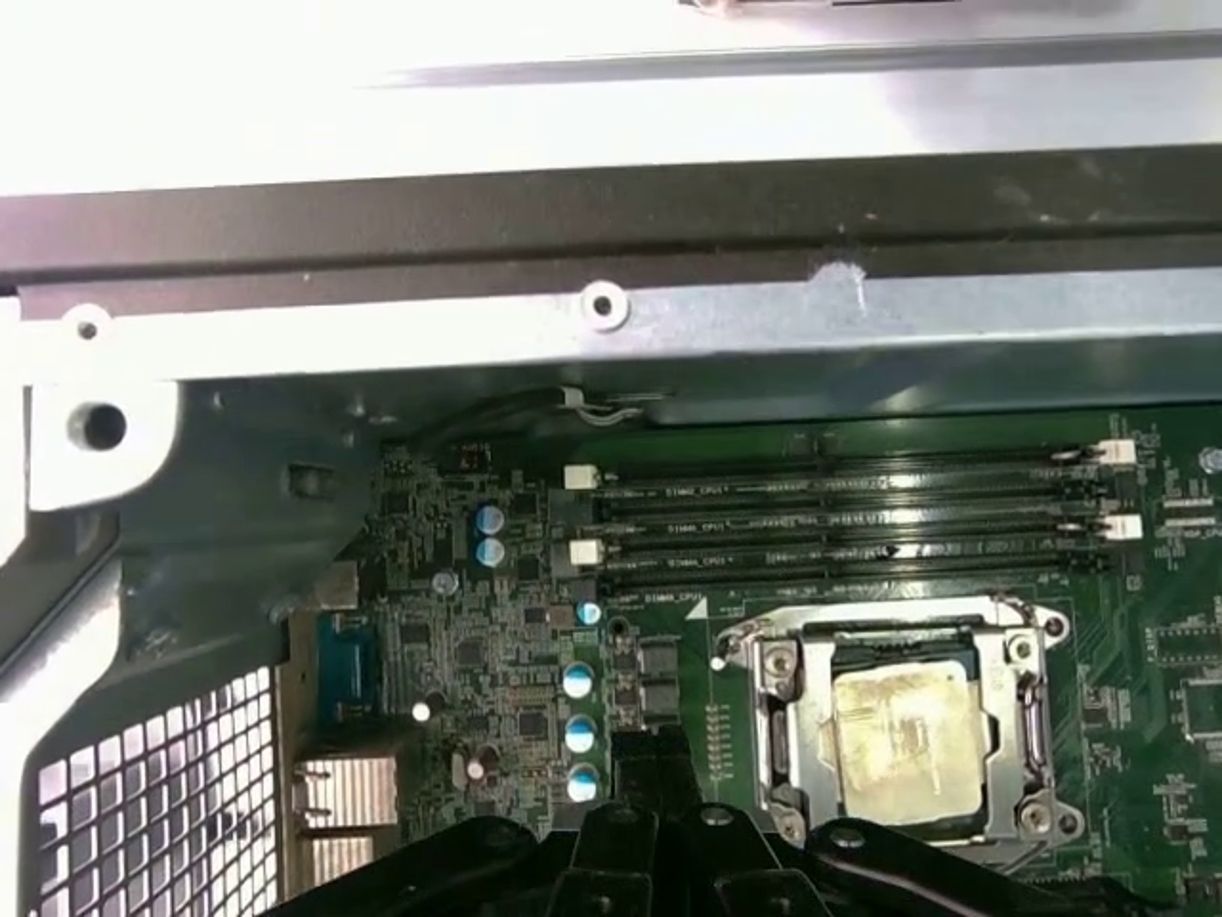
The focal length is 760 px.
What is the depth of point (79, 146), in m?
0.072
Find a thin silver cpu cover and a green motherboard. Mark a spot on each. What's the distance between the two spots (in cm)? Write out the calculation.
Thin silver cpu cover: pixel (898, 627), depth ≈ 21.6 cm
Green motherboard: pixel (1165, 660), depth ≈ 21.9 cm
Offset in the image plane ≈ 8.1 cm
Depth offset = 21.9 - 21.6 = 0.3 cm
Total distance = √(offset in the image plane² + depth offset²) = √(8.1² + 0.3²) = 8.1 cm
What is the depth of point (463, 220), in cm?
7.2
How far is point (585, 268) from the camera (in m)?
0.073
